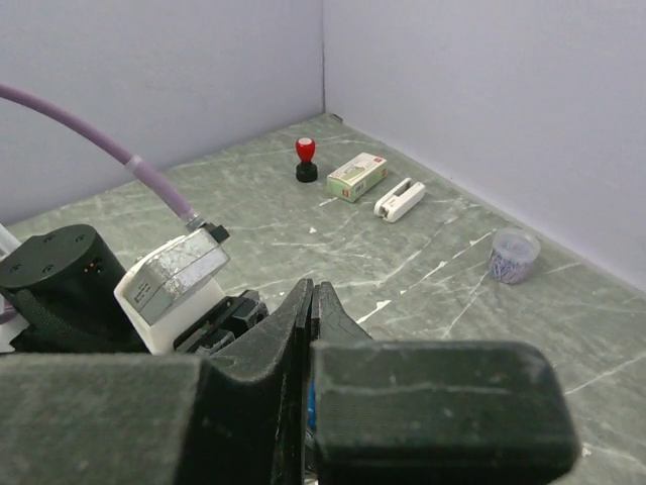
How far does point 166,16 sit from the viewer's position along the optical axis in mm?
652

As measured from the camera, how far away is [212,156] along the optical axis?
2.670ft

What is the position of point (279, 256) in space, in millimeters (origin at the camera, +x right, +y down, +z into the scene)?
(-77, 25, 598)

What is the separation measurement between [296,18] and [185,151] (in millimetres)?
353

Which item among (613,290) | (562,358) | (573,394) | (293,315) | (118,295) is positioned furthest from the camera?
(613,290)

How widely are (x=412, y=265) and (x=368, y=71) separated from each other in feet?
1.460

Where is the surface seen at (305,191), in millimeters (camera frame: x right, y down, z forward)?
(-46, -87, 719)

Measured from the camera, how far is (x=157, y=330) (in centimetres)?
21.2

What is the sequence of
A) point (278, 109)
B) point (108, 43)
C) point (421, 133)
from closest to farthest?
point (108, 43) → point (421, 133) → point (278, 109)

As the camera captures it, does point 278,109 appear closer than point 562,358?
No

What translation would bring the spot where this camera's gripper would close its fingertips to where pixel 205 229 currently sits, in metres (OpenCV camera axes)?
(-0.064, -0.022, 0.063)

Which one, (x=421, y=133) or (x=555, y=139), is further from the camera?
(x=421, y=133)

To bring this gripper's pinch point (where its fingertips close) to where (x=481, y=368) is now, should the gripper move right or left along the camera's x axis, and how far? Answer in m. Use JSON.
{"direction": "right", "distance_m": 0.016}

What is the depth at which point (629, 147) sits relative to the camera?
50.0 cm

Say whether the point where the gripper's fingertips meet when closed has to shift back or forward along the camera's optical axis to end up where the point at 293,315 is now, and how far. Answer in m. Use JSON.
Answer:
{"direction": "back", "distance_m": 0.046}

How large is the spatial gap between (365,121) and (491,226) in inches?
15.26

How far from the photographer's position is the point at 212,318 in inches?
9.40

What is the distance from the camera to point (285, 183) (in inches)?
29.11

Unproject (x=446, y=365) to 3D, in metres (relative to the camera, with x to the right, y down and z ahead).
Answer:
(0.010, 0.011, 0.033)

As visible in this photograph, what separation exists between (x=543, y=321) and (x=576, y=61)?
33.7 centimetres

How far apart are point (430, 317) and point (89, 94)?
636mm

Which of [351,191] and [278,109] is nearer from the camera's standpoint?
[351,191]

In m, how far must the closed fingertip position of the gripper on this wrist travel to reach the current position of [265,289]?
0.413

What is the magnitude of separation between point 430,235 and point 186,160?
1.703ft

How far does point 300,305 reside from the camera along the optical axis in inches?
4.38

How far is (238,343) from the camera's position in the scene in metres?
0.087

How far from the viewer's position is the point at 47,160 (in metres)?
0.654
